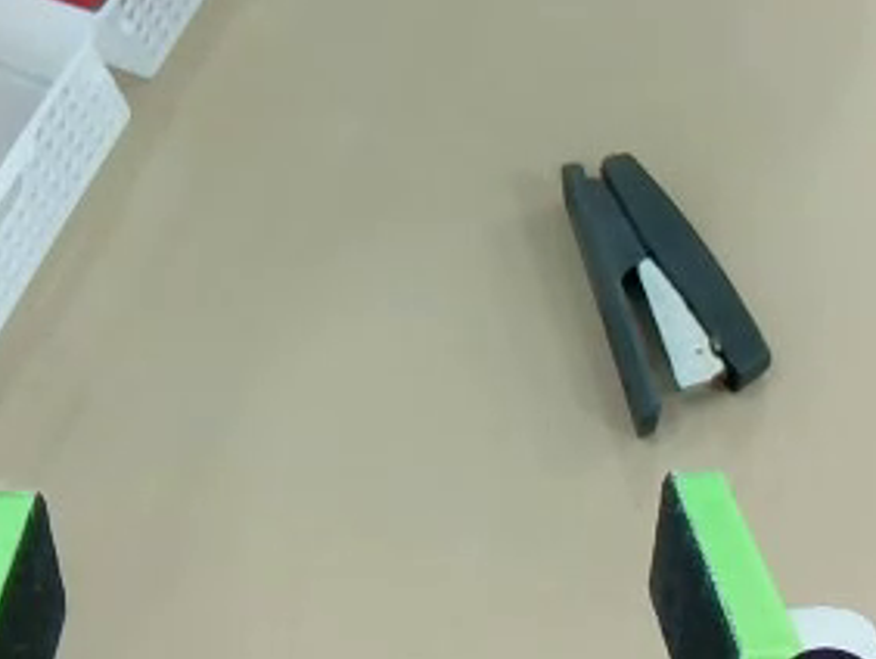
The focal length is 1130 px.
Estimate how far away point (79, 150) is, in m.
0.569
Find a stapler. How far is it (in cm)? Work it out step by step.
Location: (644, 259)
Edge pixels: (598, 302), (717, 264)
Apparent size = sqrt((717 - 598)^2 + (302 - 264)^2) = 125 px
True size ≈ 5.3 cm
Depth = focal length * true size / apparent size = 1130 * 5.3 / 125 = 47.9 cm
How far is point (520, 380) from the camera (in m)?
0.482
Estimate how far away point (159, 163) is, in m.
0.587
